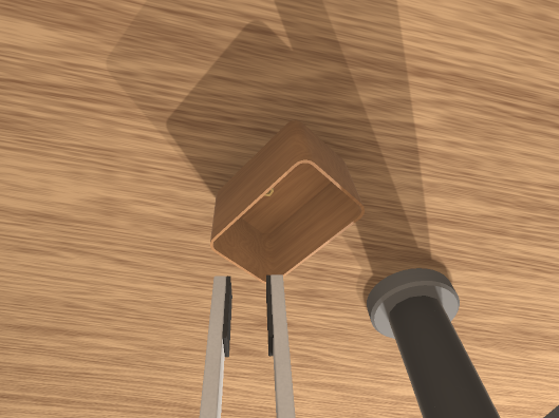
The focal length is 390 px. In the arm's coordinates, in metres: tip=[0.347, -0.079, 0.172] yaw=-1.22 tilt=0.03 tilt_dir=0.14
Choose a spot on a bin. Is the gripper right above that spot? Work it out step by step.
Bin: at (290, 207)
Spot straight below the gripper: (248, 118)
Error right in the picture ≈ 0.033 m
Error up in the picture ≈ -0.081 m
Picture right, in the arm's axes = (cos(yaw), sin(yaw)) = (cos(-1.22), sin(-1.22)) = (0.344, -0.939)
Picture up, in the arm's axes = (-sin(yaw), cos(yaw)) = (0.939, 0.344)
Move = error right × picture right + error up × picture up = 0.033 × (0.344, -0.939) + (-0.081) × (0.939, 0.344) = (-0.065, -0.059) m
Goal = tip + move = (0.347, -0.079) + (-0.065, -0.059) = (0.282, -0.138) m
Length of the move = √((-0.065)² + (-0.059)²) = 0.088 m
Lined up (within 0.02 m)? 0.088 ≥ 0.02, so no
